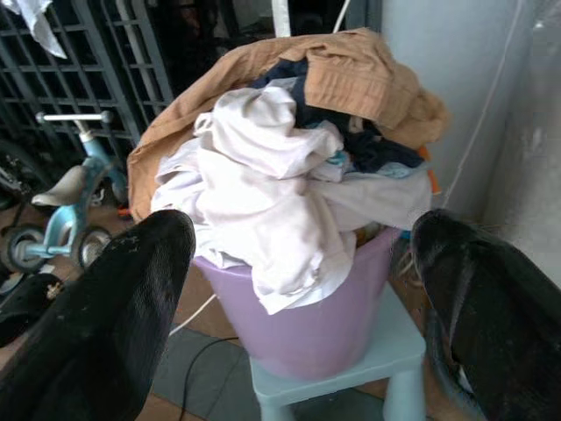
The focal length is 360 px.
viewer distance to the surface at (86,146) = 135 centimetres
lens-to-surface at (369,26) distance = 90 centimetres
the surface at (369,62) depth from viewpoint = 32 centimetres
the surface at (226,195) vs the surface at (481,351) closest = The surface at (481,351)
